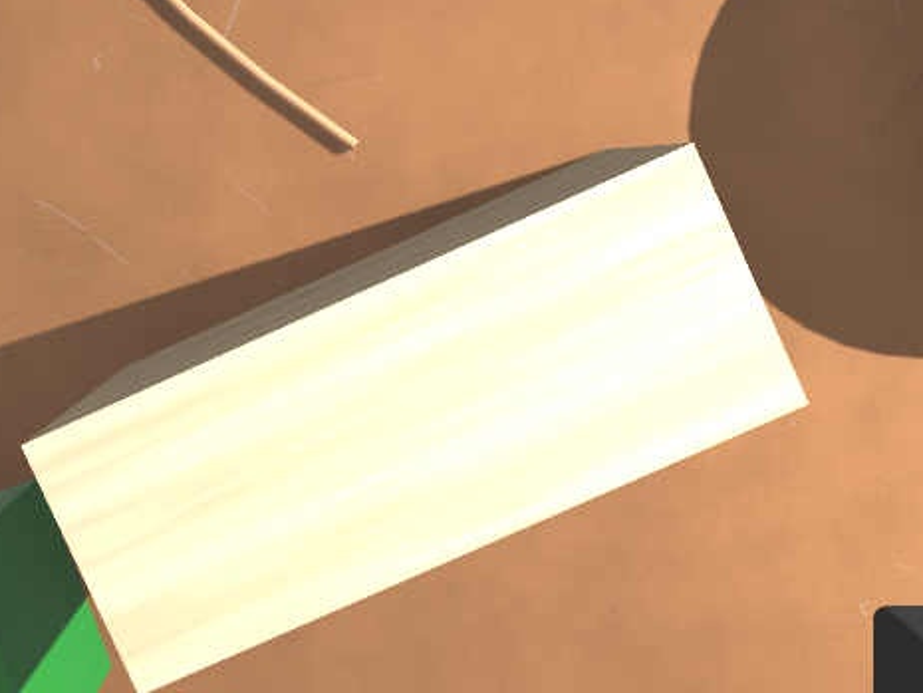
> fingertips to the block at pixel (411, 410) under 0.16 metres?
Yes.
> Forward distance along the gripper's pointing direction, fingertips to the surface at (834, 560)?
Approximately 0.164 metres.
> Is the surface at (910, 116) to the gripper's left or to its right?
Right.
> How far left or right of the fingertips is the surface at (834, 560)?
Right: 0.114 metres.
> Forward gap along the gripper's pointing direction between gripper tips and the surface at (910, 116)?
Approximately 0.159 metres.
